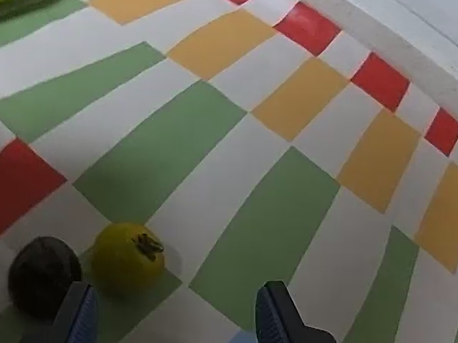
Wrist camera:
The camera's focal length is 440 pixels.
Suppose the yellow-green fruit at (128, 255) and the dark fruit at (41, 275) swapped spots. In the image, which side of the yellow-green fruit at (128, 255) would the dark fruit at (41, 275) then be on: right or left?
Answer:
right
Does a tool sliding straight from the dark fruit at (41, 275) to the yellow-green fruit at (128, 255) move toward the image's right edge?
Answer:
yes
